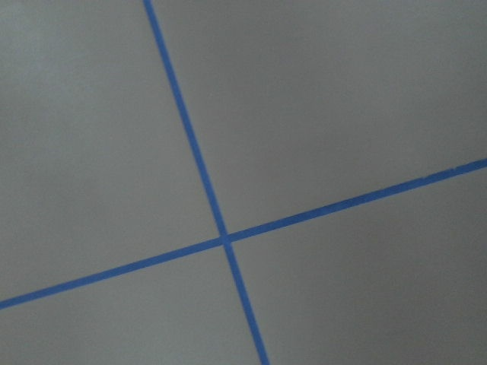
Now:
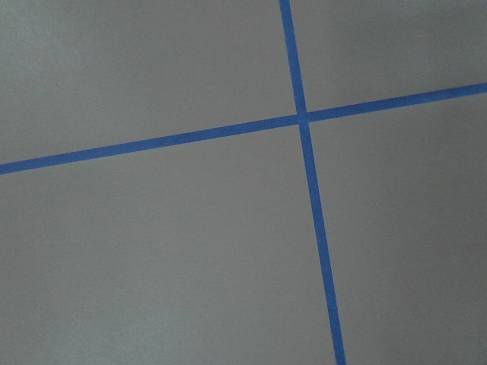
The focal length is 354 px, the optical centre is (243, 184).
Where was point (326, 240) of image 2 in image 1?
[260, 342]
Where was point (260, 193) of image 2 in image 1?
[199, 307]
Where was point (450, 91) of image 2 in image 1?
[346, 201]
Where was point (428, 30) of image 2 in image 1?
[319, 153]
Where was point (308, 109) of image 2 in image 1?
[229, 232]
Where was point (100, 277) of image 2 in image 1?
out of view
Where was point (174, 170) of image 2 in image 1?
[127, 295]
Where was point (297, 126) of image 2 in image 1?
[221, 247]
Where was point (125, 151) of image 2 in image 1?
[87, 283]
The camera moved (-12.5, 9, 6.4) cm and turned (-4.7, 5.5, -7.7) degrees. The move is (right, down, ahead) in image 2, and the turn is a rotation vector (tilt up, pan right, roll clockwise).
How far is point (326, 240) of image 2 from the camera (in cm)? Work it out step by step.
In image 1: (260, 342)
Lens distortion: small
Corrected for the turn = (260, 342) rotated by (4.7, -5.5, 7.7) degrees = (207, 307)
Shift in x = 207 - 326 = -119 px
Pixels from centre = 207 - 243 = -36 px
Depth = (focal length * move right - pixels from centre * move ahead) / shift = (354 * (-12.5) - (-36) * 6.4) / (-119) = (-4425 - (-230.4)) / (-119) = -4194.6 / (-119) = 35.2 cm
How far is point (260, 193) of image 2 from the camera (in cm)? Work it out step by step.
In image 1: (199, 307)
Lens distortion: small
Corrected for the turn = (199, 307) rotated by (4.7, -5.5, 7.7) degrees = (151, 268)
Shift in x = 151 - 260 = -109 px
Pixels from centre = 151 - 243 = -92 px
Depth = (focal length * move right - pixels from centre * move ahead) / shift = (354 * (-12.5) - (-92) * 6.4) / (-109) = (-4425 - (-588.8)) / (-109) = -3836.2 / (-109) = 35.2 cm
